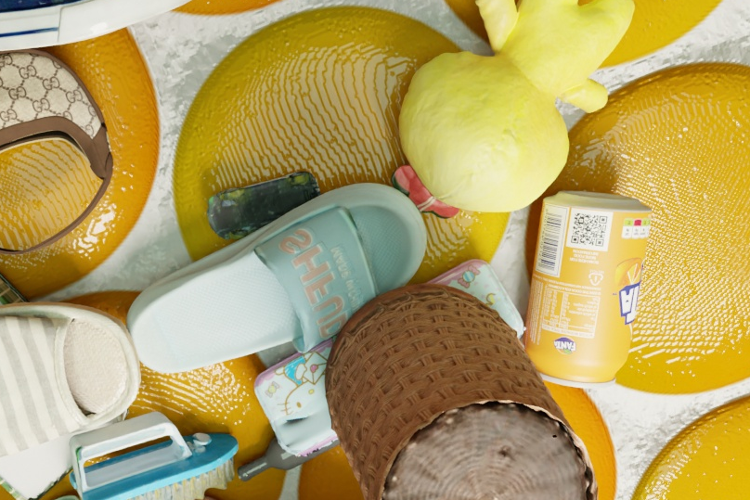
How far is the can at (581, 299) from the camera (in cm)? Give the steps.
Edges: (598, 192), (569, 383)
True size parallel to the image plane ~ 15.0 cm
Size in the image = sqrt((598 - 569)**2 + (383 - 192)**2) = 193 px
Focal length ~ 850 px
Depth = focal length * true size / size in the image = 850 * 15.0 / 193 = 66.1 cm
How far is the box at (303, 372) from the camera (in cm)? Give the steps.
Edges: (269, 422), (506, 294)
True size parallel to the image plane ~ 21.3 cm
Size in the image = sqrt((506 - 269)**2 + (422 - 294)**2) = 269 px
Depth = focal length * true size / size in the image = 850 * 21.3 / 269 = 67.3 cm
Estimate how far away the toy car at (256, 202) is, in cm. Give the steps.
Edges: (210, 226), (312, 174)
True size parallel to the image plane ~ 8.9 cm
Size in the image = sqrt((312 - 210)**2 + (226 - 174)**2) = 114 px
Depth = focal length * true size / size in the image = 850 * 8.9 / 114 = 66.4 cm
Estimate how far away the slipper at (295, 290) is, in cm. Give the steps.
Edges: (141, 364), (421, 214)
True size parallel to the image plane ~ 24.1 cm
Size in the image = sqrt((421 - 141)**2 + (364 - 214)**2) = 318 px
Depth = focal length * true size / size in the image = 850 * 24.1 / 318 = 64.4 cm
